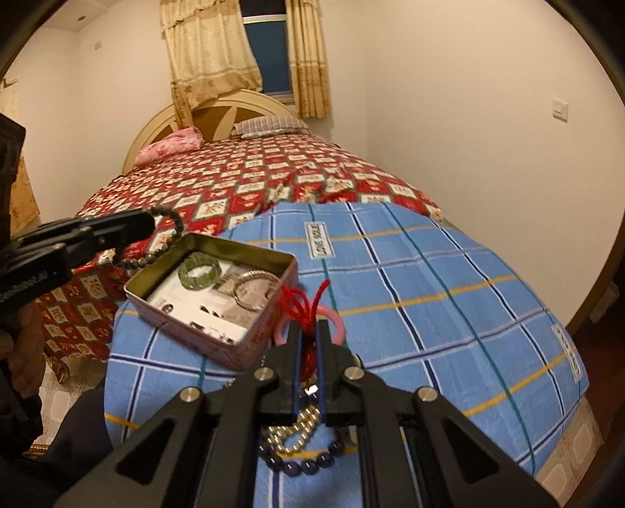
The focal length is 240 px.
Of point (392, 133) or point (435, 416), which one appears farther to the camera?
point (392, 133)

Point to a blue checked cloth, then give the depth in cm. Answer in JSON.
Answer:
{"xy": [429, 281], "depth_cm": 29.9}

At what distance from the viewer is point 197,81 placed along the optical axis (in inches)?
59.30

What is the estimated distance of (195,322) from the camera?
269 mm

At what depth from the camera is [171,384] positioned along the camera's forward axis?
200mm

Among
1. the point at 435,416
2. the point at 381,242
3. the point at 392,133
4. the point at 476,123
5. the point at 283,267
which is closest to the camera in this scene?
the point at 435,416

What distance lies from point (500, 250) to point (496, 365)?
1.226m

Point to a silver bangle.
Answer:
(256, 290)

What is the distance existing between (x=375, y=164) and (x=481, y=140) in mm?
1396

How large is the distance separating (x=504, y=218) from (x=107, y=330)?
70.55 inches

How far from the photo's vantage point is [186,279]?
30.8cm

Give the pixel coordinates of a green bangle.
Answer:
[199,270]

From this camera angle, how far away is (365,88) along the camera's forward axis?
1.905m

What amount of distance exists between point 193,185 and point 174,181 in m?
0.226

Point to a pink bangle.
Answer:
[338,326]

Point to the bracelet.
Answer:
[174, 237]

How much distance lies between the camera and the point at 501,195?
0.914 meters

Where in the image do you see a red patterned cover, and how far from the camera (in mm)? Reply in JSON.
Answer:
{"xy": [242, 187], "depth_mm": 639}

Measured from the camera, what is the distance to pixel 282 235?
15.93 inches

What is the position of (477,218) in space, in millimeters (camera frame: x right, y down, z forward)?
(1037, -289, 1144)

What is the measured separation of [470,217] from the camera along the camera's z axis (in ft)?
3.920

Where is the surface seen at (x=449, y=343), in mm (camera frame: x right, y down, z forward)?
(160, 85, 221)

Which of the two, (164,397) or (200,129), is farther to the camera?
(200,129)
